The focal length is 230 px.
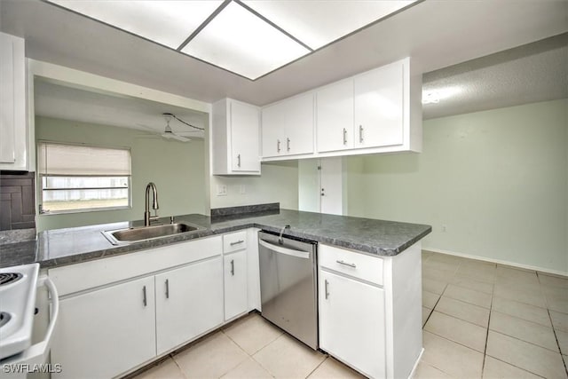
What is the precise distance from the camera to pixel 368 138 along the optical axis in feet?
5.89

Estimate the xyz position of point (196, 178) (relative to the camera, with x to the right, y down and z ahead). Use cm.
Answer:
(-198, -24, 525)

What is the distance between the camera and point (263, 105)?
2617mm

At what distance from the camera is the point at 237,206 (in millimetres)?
2746

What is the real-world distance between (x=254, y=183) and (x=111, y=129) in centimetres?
306

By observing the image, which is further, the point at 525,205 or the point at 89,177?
the point at 89,177

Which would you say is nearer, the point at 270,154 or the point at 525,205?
the point at 270,154

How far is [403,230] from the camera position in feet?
5.47

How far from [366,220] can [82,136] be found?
456cm

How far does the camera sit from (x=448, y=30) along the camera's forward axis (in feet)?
4.38

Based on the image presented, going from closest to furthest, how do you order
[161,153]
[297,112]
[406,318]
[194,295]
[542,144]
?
[406,318], [194,295], [297,112], [542,144], [161,153]

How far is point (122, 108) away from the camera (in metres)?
3.08

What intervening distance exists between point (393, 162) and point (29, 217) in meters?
4.78

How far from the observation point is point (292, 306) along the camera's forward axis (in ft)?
5.89

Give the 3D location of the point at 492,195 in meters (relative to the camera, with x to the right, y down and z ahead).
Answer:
(3.04, 0.09, 3.38)

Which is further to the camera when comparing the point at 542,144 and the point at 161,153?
the point at 161,153

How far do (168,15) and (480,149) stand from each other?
4.20 m

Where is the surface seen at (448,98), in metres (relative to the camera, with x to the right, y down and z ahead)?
(2.05, -1.14, 2.88)

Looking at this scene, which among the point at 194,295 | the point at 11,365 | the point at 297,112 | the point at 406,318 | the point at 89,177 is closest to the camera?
the point at 11,365

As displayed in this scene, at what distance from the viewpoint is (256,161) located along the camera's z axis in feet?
8.61

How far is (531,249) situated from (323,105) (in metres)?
3.54

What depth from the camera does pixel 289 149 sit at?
237 cm

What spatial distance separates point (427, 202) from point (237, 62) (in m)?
3.83
